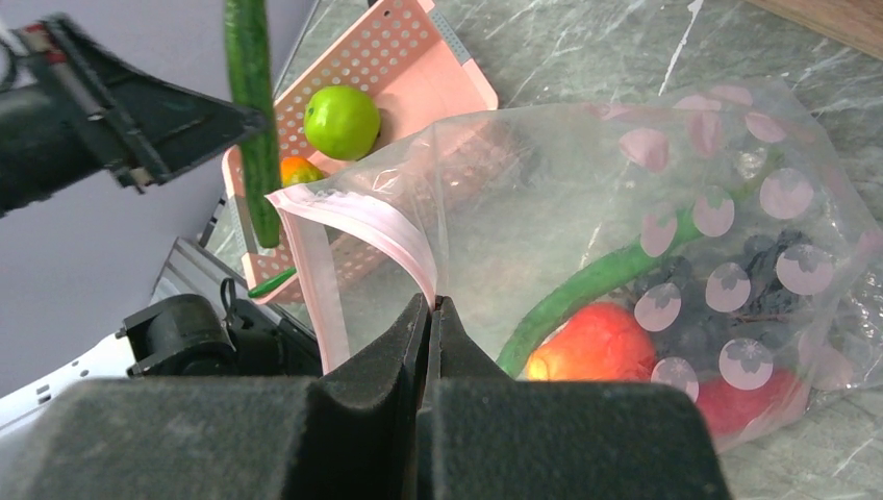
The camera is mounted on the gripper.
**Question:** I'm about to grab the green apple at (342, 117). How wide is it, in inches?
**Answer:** roughly 3.1 inches

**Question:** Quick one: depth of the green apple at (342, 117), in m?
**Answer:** I'd say 0.465 meters.

